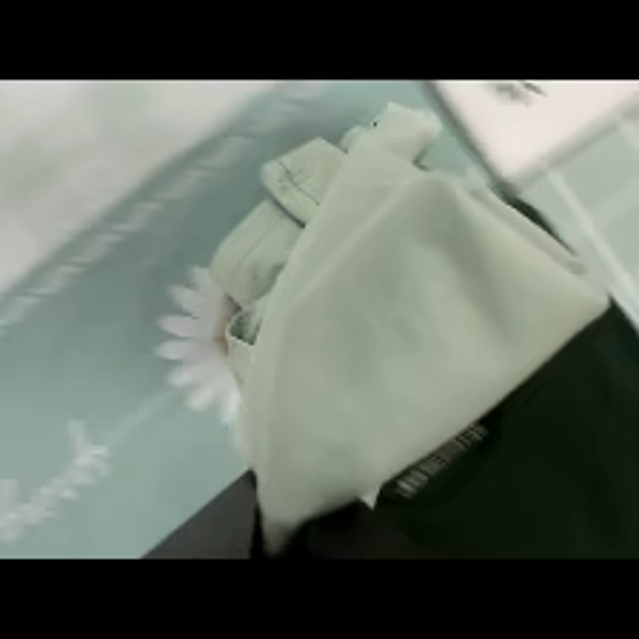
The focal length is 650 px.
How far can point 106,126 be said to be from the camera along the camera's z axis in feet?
1.486

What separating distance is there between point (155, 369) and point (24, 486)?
128mm

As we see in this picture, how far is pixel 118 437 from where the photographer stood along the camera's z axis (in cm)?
46.1

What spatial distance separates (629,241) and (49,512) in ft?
1.419

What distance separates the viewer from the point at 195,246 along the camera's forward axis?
0.450 m

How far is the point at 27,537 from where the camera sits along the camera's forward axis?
0.469 metres

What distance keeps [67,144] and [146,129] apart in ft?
0.190

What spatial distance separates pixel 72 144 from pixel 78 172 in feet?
0.066

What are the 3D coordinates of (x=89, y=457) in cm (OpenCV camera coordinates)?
(-13.3, 7.3, 46.4)

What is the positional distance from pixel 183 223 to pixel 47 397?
15.7 cm

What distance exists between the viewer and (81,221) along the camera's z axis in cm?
45.7

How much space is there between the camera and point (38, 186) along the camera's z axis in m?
0.460

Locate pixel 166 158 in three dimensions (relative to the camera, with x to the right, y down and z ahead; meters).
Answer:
(-0.076, -0.135, 0.449)

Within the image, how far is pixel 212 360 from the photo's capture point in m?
0.453

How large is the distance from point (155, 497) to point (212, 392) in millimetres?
85

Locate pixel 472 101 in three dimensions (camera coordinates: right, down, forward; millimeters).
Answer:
(127, -166, 429)

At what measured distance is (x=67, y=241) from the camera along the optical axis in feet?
1.505

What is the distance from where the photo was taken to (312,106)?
436 millimetres
